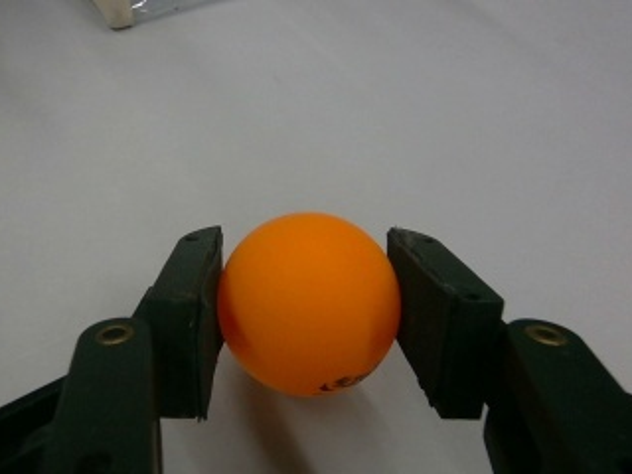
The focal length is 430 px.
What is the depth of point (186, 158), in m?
0.163
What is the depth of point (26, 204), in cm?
14.6
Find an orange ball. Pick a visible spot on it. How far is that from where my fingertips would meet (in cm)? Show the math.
Where the fingertips would meet: pixel (303, 261), depth ≈ 11.2 cm
Orange ball: pixel (309, 303), depth ≈ 7.1 cm
Ahead = object depth − fingertip depth = 7.1 − 11.2 = -4.1 cm
Right of the fingertips ≈ -0.2 cm
Down from the fingertips ≈ 0.5 cm
Straight-line distance = √(ahead² + right² + down²) = √((-4.1)² + (-0.2)² + 0.5²) = 4.1 cm
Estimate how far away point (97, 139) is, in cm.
16.5
